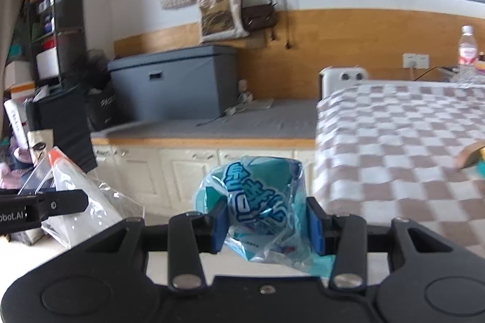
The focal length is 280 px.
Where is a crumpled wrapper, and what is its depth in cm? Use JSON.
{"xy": [260, 204], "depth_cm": 12.3}
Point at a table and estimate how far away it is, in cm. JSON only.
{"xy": [411, 137], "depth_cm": 42.9}
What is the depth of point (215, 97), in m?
1.369
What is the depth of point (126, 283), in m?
0.051
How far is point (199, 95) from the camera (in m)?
1.382
